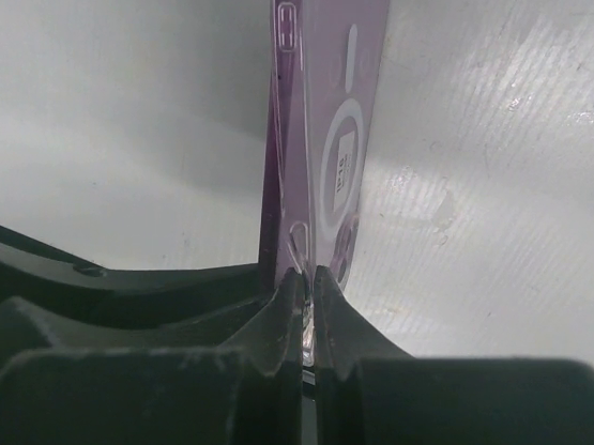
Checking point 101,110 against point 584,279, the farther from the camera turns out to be point 101,110.
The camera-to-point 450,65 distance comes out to 171mm.
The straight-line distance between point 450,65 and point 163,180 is 156mm.
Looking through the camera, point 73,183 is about 248mm away.
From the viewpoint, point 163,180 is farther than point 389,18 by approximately 62mm.
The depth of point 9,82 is 230mm.
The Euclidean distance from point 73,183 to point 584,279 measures 279mm.
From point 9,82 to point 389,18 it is 203mm.
